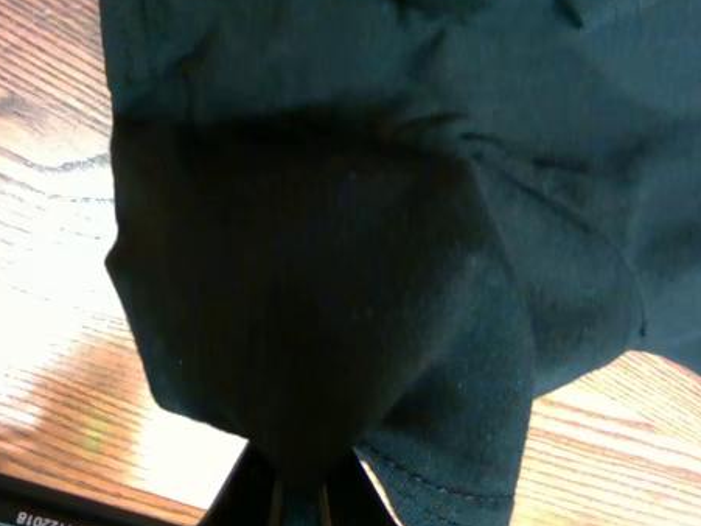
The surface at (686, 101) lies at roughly 8 inches from the camera.
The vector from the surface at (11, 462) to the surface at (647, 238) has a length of 13 inches.
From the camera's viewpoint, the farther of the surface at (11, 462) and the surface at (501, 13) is the surface at (11, 462).
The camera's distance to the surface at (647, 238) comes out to 9 inches.
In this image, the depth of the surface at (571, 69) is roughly 8 inches.
